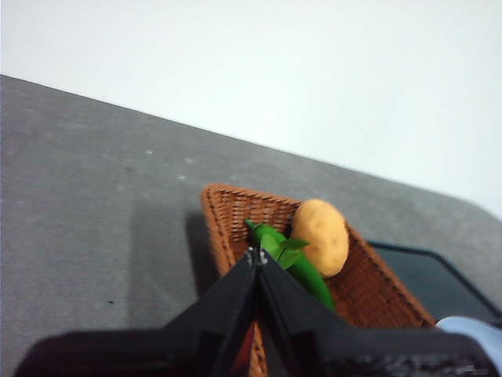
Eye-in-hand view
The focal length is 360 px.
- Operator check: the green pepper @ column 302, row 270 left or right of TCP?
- Right.
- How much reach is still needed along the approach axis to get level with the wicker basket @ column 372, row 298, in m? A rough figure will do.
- 0.20 m.
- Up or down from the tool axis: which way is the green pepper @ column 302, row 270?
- Down.
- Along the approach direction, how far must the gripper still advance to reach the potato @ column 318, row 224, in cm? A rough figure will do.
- 24 cm.
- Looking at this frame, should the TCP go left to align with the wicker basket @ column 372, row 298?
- No.
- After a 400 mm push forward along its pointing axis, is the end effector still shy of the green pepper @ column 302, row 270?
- No.
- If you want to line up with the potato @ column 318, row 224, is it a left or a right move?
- Right.
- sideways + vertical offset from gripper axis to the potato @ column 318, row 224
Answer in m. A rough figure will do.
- Right 0.07 m / down 0.10 m.
